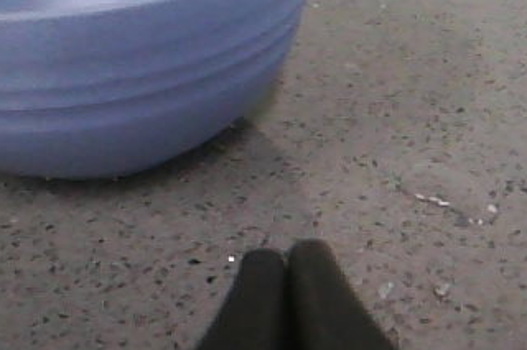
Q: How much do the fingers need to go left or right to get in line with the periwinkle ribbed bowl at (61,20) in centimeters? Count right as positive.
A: -5.1
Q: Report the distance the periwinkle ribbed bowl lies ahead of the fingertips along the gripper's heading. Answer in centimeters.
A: 7.7
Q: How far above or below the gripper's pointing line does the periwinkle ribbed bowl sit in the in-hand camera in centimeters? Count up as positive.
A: 2.1
